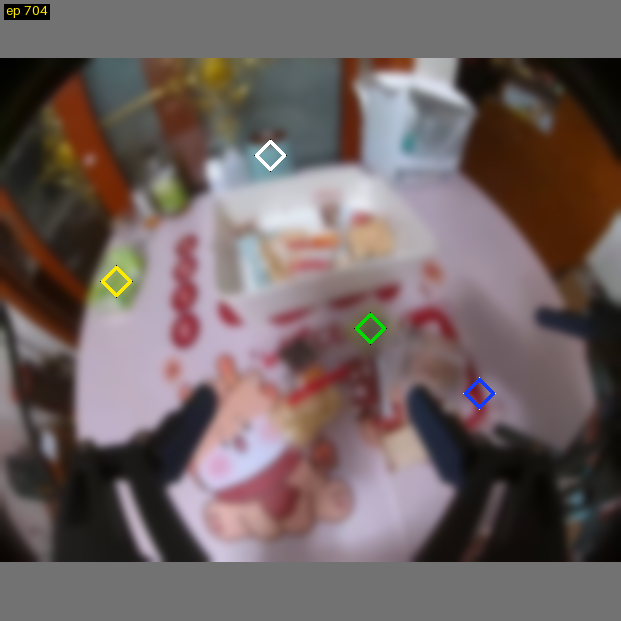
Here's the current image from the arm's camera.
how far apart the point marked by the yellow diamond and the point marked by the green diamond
Around 19.2 inches, point to point.
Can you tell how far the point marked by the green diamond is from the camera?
That's 12.8 inches.
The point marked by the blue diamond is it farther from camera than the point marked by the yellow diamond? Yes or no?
no
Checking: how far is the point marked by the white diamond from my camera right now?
I'd say 16.5 inches.
